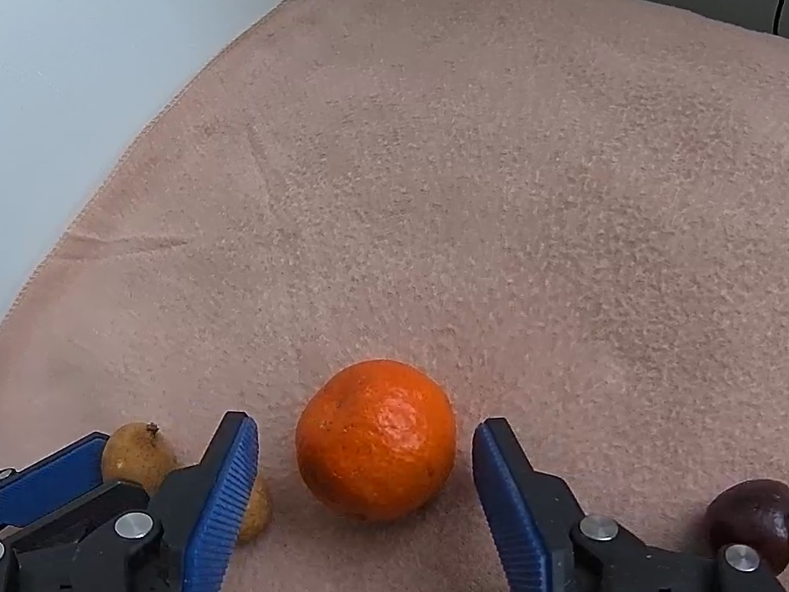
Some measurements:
right or left: where does the dark chestnut-like fruit at (756, 518) have to go to get to the tangerine? Answer: Left
Would the gripper, opening to 9 cm, be wide enough for the tangerine? (Y/N) Answer: Y
